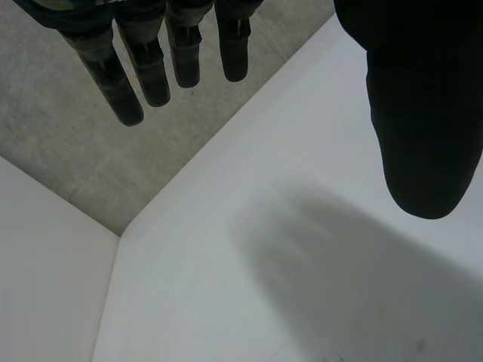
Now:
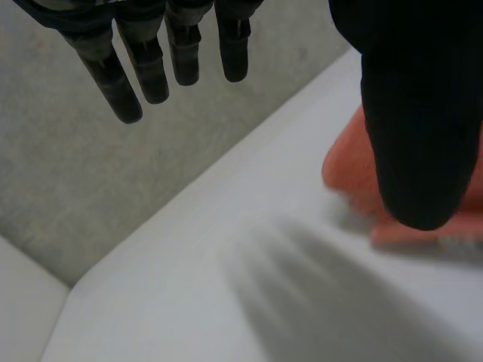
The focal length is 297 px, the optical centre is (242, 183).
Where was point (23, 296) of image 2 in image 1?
[79, 241]
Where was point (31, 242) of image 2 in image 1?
[76, 193]
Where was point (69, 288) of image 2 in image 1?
[119, 236]
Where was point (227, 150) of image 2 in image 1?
[261, 86]
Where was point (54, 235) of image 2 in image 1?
[97, 186]
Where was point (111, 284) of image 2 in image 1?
[161, 225]
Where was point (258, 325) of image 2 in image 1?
[337, 235]
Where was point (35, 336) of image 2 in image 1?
[97, 276]
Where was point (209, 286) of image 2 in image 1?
[270, 210]
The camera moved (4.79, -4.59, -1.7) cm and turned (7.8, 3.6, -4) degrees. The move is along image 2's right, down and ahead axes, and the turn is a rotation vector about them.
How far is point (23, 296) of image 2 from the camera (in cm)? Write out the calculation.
Same point in image 1: (79, 241)
Lens distortion: small
Without the rotation = (79, 241) rotated by (-7.8, -3.6, 4) degrees = (42, 274)
Parallax in y = 274 - 296 = -22 px
Pixels from centre = 274 - 183 = 91 px
Depth = (focal length * move down - pixels from centre * move ahead) / parallax = (297 * (-4.59) - 91 * (-1.7)) / (-22) = (-1363.23 - (-154.7)) / (-22) = -1208.53 / (-22) = 54.9 cm
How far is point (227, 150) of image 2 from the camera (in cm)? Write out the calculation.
Same point in image 1: (261, 86)
Lens distortion: small
Without the rotation = (261, 86) rotated by (-7.8, -3.6, 4) degrees = (247, 130)
Parallax in x = 247 - 227 = 20 px
Pixels from centre = 247 - 242 = 5 px
Depth = (focal length * move right - pixels from centre * move ahead) / parallax = (297 * 4.79 - 5 * (-1.7)) / 20 = (1422.63 - (-8.5)) / 20 = 1431.13 / 20 = 71.6 cm
